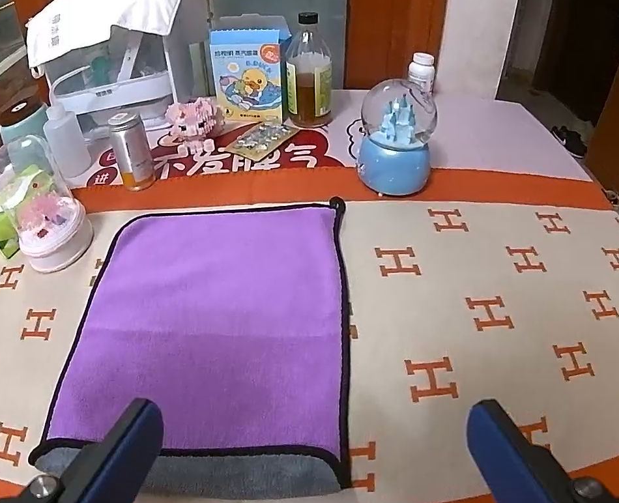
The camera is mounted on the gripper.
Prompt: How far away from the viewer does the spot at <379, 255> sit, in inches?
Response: 18.1 inches

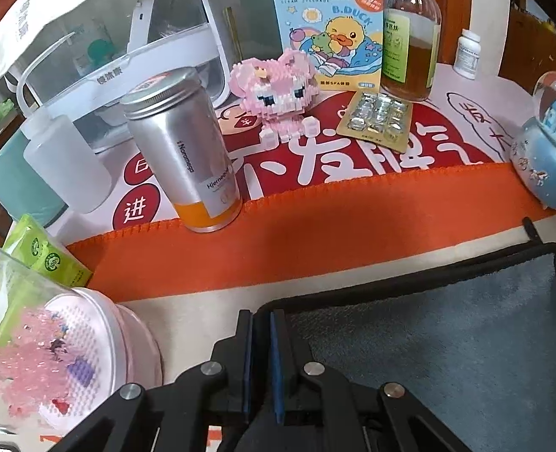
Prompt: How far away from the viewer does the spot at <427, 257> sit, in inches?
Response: 6.4 inches

